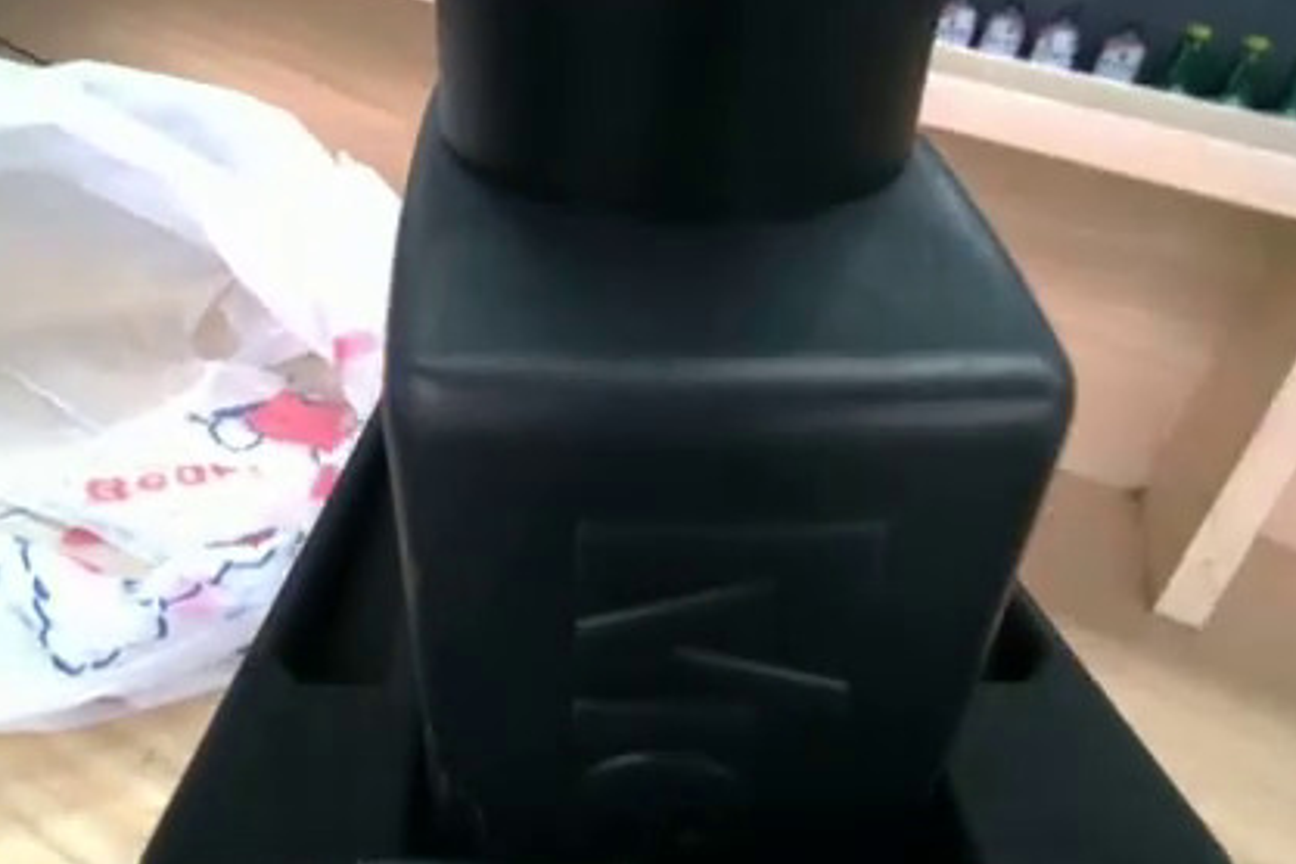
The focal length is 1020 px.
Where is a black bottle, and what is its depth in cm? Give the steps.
Position in the image: (725, 352)
Edges: (390, 358), (1064, 358)
Size in pixels = 1064 - 390 = 674 px
Actual size ≈ 3.6 cm
Distance from the camera = focal length × actual size / size in pixels = 1020 × 3.6 / 674 = 5.4 cm
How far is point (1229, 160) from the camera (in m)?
0.333
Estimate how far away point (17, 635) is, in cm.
26.4
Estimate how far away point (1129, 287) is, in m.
0.448
